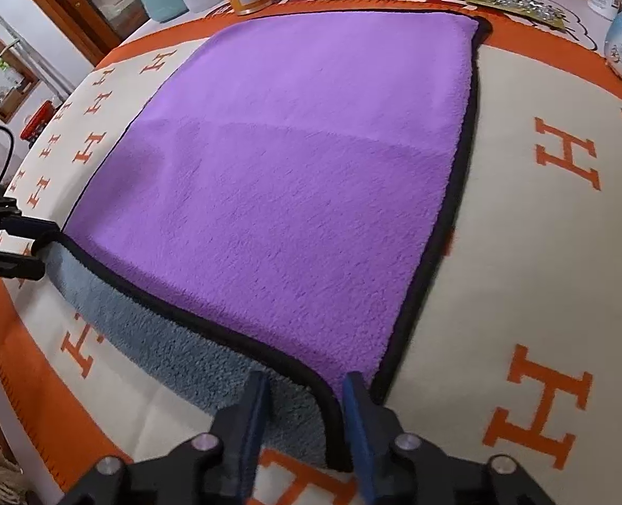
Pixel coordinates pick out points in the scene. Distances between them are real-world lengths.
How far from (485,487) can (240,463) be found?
6.2 centimetres

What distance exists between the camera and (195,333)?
134 mm

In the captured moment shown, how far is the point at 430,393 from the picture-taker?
11.7cm

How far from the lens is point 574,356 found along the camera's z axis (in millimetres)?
104

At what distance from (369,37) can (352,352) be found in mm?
241

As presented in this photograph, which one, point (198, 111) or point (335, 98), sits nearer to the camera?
point (335, 98)

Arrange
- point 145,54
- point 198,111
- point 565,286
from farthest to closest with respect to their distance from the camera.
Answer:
point 145,54, point 198,111, point 565,286

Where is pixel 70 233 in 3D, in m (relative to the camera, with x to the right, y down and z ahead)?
(-0.211, -0.024, 0.227)

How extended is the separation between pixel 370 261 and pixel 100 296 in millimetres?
156

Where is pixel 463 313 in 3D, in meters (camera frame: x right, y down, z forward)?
(0.066, 0.025, 0.128)

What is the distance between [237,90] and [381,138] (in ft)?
0.432

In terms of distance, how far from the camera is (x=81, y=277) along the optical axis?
0.576 feet

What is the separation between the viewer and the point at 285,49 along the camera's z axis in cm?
24.3

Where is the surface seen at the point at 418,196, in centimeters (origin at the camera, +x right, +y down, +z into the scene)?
(5.3, -2.8, 15.2)

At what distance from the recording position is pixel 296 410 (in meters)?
0.112

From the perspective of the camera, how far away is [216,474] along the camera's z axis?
62mm

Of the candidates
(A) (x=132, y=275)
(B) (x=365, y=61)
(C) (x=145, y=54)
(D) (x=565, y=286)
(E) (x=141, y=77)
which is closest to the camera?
(D) (x=565, y=286)

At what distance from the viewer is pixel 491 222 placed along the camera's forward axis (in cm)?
14.1

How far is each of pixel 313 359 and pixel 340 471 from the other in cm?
4.9

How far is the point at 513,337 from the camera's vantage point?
0.117 meters

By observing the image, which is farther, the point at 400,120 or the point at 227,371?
the point at 400,120

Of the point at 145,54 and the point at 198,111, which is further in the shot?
the point at 145,54

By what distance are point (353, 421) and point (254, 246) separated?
0.102 meters
